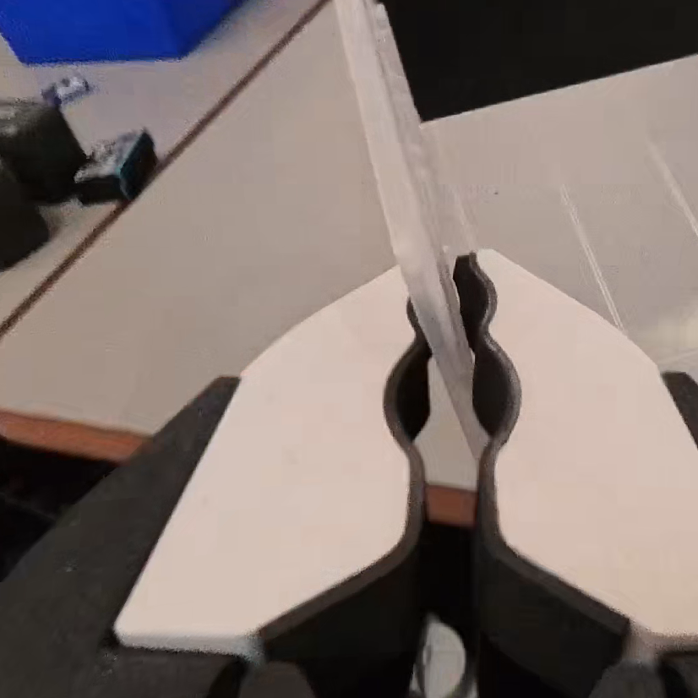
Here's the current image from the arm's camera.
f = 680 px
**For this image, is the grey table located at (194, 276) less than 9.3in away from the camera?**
nope

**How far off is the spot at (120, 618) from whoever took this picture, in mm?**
approximately 70mm

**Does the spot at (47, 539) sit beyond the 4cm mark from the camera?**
yep

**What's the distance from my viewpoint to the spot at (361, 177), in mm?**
approximately 442mm

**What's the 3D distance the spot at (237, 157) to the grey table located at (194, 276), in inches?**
approximately 5.1in

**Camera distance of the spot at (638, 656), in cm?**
approximately 6.0cm

